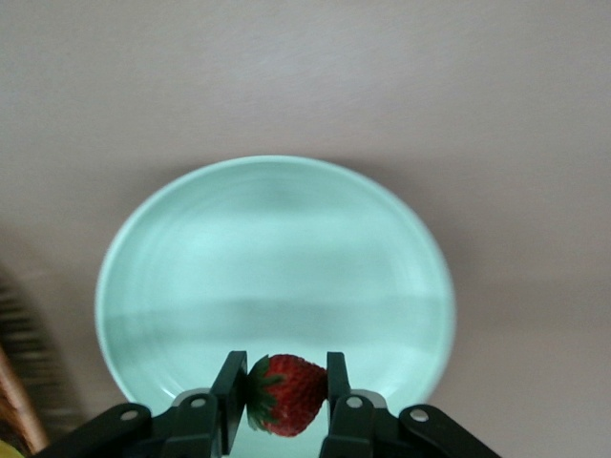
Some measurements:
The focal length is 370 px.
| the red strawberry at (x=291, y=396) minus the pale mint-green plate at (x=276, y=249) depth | -0.078 m |
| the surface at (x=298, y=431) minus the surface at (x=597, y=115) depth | -0.061 m |
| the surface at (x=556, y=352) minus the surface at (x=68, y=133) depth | 0.047 m |
